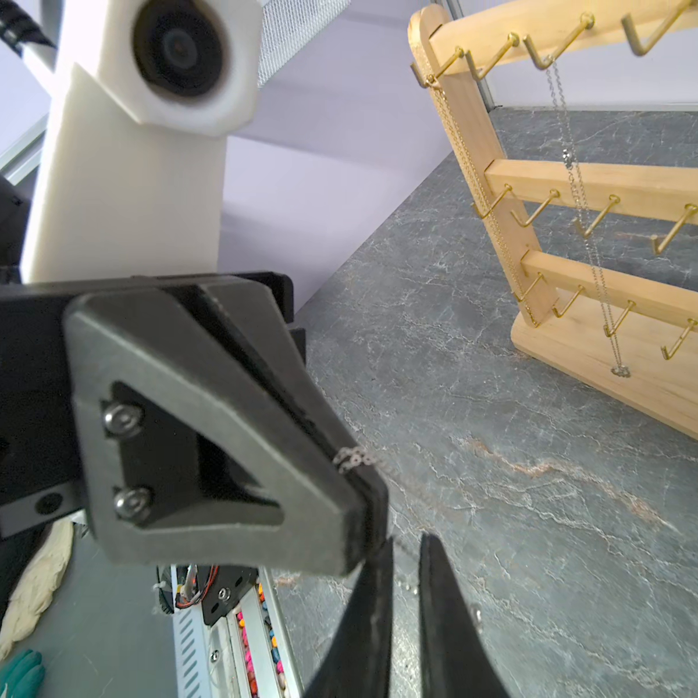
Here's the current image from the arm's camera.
Input: What do the fingertips have to move, sideways, up/down and forward/back, to reach the top-bar hook near 586,25? Answer in metres.
Output: 0.076 m to the right, 0.125 m up, 0.140 m forward
